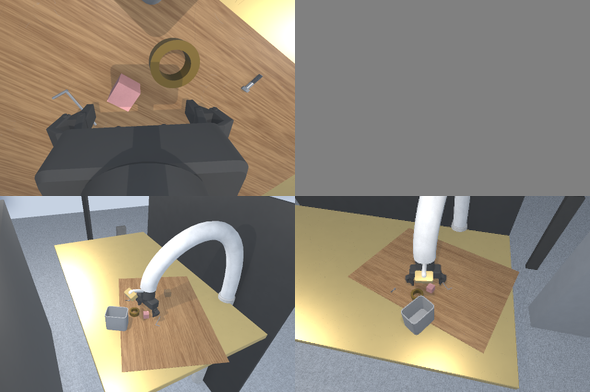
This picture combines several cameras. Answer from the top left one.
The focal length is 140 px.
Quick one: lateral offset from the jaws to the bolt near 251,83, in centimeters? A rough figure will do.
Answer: 13 centimeters to the right to line up with the bolt near 251,83.
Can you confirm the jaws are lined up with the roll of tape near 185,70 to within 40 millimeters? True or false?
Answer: false
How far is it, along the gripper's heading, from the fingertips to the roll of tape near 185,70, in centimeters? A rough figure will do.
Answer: Looks like 1 centimeter.
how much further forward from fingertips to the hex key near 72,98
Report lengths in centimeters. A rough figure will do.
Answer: Approx. 2 centimeters.
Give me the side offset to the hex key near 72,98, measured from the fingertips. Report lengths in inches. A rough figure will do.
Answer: Looks like 3 inches to the left.
